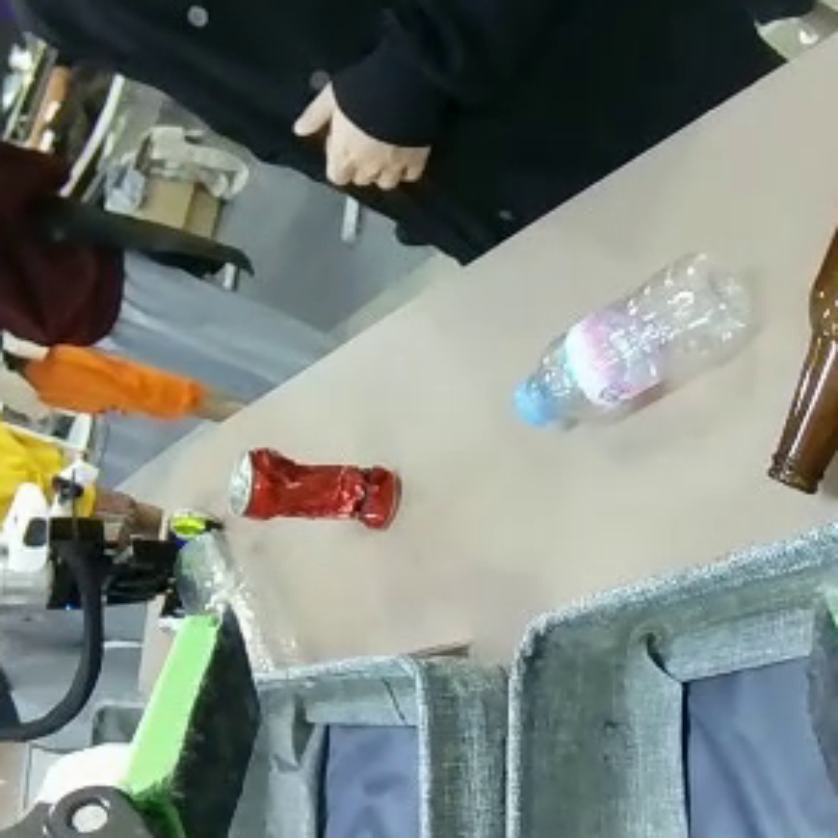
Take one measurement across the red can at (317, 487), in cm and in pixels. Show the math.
True size ≈ 13.3 cm
Edge pixels: (232, 482), (399, 493)
Apparent size = √((399 - 232)² + (493 - 482)²) = 167 px
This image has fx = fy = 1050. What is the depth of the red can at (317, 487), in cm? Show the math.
Depth = focal length × true size / apparent size = 1050 × 13.3 / 167 = 83.6 cm
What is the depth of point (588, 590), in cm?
62.0
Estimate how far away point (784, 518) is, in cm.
52.0
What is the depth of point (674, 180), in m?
0.675
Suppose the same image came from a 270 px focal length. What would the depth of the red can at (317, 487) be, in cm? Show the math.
Depth = focal length × true size / apparent size = 270 × 13.3 / 167 = 21.5 cm
